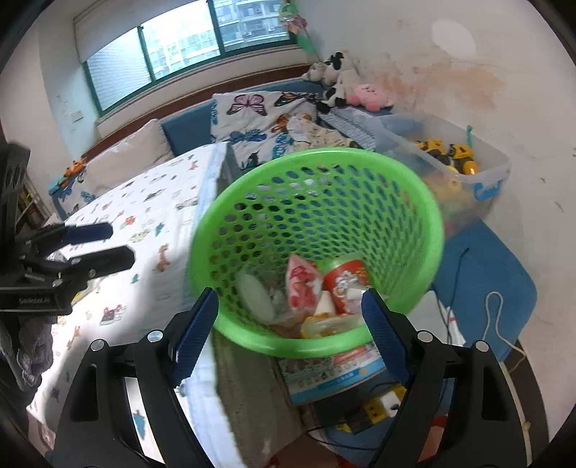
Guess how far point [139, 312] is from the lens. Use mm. It's roughly 209 millimeters from the lens.
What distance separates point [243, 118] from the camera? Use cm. Approximately 104.6 centimeters.
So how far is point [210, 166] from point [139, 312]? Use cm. That's roughly 33.4 centimeters.
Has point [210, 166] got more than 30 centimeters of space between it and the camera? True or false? True.
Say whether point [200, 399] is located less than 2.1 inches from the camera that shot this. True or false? False.
